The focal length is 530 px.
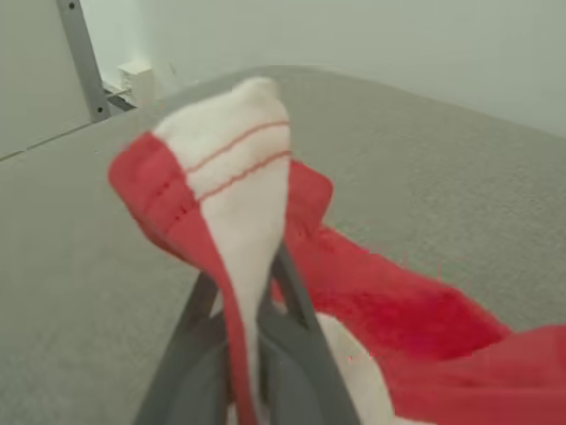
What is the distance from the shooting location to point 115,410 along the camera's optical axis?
234 mm

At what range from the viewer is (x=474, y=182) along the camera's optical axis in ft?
1.119

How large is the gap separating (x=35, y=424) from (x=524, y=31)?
542 millimetres

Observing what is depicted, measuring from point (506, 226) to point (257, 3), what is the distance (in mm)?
623

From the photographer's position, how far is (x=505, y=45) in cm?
55.0

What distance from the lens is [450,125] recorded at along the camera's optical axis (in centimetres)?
43.4

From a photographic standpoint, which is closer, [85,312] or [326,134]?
[85,312]

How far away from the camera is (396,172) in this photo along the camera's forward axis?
366 millimetres

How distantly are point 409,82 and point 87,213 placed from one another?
433 mm

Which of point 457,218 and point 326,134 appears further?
point 326,134

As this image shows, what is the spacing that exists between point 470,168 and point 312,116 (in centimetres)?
16.7

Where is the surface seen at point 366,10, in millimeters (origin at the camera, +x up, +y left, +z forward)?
(251, -104, 659)

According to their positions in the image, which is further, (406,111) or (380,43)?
(380,43)

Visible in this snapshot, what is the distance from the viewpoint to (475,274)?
0.857 feet

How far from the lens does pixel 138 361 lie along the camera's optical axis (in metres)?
0.256

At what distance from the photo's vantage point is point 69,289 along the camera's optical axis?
0.314 metres

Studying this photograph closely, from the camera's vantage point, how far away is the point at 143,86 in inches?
46.17

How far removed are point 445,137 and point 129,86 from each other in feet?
3.189

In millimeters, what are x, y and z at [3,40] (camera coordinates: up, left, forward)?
(338, 545, 1009)

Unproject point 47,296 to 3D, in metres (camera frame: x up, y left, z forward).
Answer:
(-0.051, 0.143, 0.311)

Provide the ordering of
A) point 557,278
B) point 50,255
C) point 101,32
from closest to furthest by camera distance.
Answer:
1. point 557,278
2. point 50,255
3. point 101,32

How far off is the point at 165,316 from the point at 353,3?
52.8 cm

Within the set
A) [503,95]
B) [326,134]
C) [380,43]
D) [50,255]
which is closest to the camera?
[50,255]
